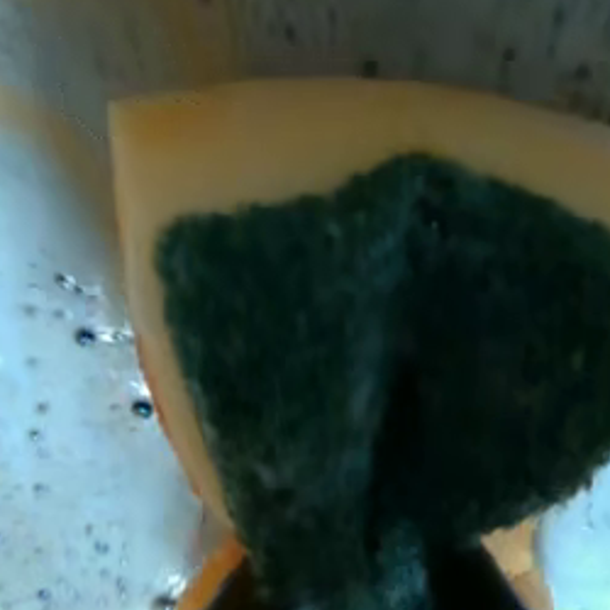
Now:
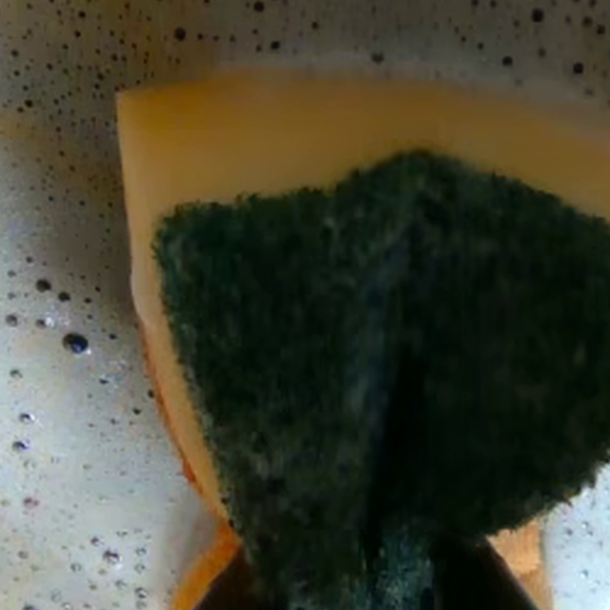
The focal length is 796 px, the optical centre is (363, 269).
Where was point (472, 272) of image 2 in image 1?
moved
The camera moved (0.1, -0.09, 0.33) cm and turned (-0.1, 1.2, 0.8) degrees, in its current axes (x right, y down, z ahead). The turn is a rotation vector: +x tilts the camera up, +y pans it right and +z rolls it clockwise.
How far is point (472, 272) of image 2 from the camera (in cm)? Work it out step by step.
Same point in image 1: it moved, so can't triangulate
Estimated depth: about 7.2 cm
